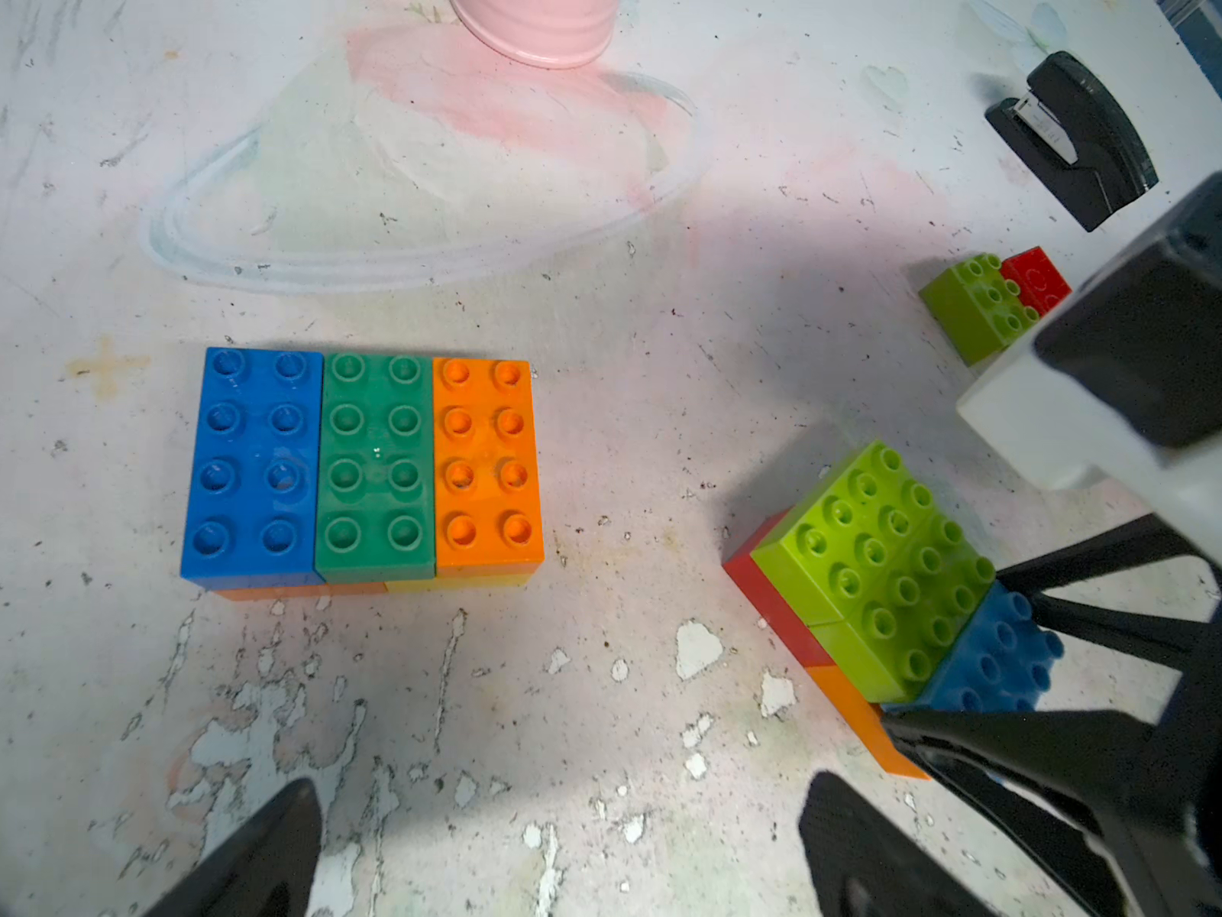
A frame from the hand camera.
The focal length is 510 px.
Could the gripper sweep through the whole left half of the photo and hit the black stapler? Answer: No.
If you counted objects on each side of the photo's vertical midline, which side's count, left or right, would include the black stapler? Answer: Right.
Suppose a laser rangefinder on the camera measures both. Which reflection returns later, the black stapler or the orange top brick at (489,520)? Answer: The black stapler.
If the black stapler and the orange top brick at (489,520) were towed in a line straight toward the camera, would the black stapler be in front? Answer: No.
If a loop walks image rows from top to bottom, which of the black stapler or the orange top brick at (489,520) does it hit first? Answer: The black stapler.
